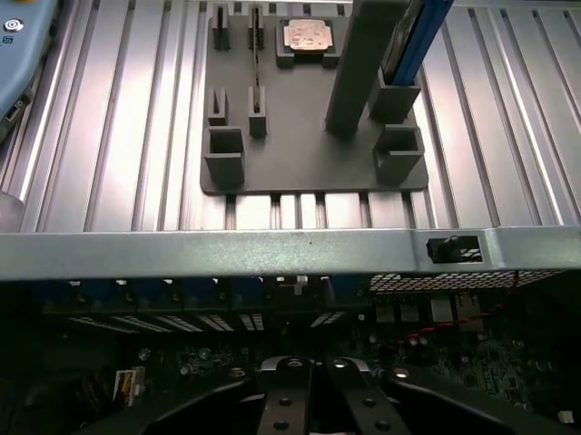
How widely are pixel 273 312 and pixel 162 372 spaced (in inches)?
5.04

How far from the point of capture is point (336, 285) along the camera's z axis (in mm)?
153

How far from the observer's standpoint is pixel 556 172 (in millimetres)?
342

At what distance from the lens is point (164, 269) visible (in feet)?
0.391

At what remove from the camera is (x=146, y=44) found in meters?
0.380

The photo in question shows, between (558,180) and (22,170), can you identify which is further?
(558,180)

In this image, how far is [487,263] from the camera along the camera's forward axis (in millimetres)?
126

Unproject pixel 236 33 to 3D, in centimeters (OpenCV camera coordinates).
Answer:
(-5.7, -20.3, 38.3)

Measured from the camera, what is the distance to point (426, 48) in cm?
28.1

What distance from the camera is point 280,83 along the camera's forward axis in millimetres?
360

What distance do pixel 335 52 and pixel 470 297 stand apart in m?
0.267

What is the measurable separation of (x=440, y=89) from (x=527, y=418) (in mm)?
369

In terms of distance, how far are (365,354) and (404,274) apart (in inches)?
5.83

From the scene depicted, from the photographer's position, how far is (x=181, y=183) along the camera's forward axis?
320mm

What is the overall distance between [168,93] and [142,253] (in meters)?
0.283

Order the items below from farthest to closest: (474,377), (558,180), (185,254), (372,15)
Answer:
(558,180) > (474,377) > (372,15) > (185,254)

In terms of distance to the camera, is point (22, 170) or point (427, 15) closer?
point (427, 15)

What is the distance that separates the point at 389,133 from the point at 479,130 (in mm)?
124

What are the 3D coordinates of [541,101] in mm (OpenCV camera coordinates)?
(268, -129, 376)

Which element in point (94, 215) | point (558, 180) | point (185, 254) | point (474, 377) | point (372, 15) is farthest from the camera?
point (558, 180)

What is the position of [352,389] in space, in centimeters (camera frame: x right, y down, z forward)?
(1.6, 4.3, 9.1)

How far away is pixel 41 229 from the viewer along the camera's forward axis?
29.3 centimetres

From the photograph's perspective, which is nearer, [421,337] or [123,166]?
[421,337]
